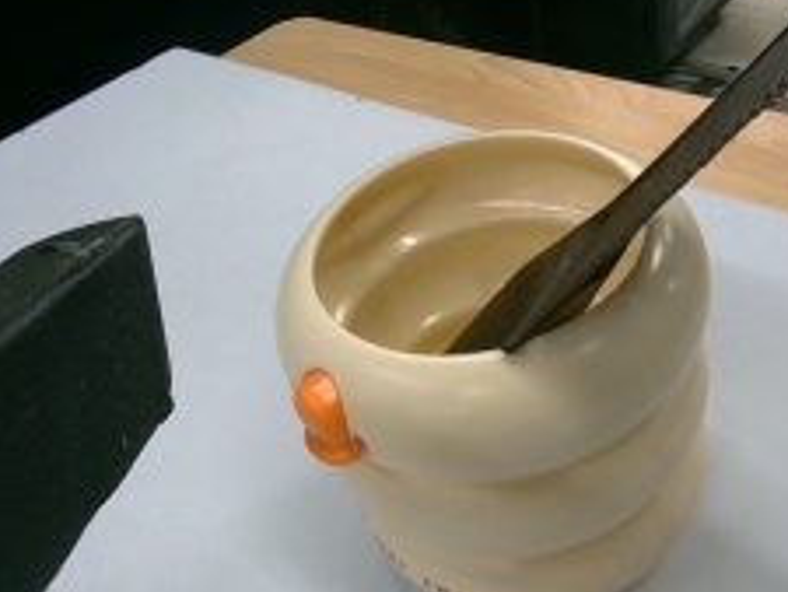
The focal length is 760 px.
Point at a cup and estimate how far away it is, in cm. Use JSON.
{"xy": [499, 397], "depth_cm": 14.5}
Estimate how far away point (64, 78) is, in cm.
109.6
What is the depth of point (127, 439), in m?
0.082
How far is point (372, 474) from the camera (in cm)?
17.4
